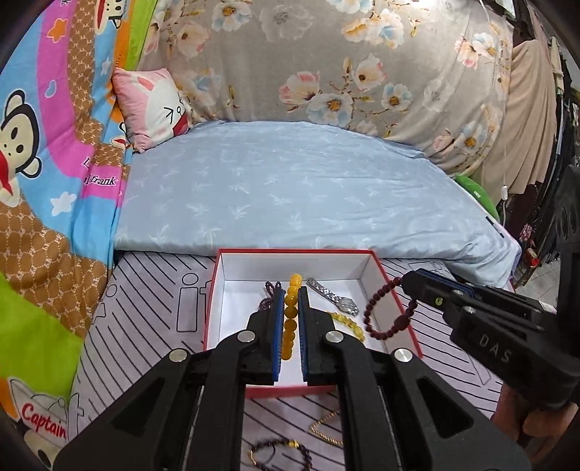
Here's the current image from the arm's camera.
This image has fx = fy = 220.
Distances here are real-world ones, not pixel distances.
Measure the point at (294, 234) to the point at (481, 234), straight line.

59cm

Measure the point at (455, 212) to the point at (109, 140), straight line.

111cm

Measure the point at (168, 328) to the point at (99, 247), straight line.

20cm

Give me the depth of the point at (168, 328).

25cm

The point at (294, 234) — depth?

38cm

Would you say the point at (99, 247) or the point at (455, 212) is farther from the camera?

the point at (455, 212)

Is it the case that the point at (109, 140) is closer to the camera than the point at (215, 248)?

no

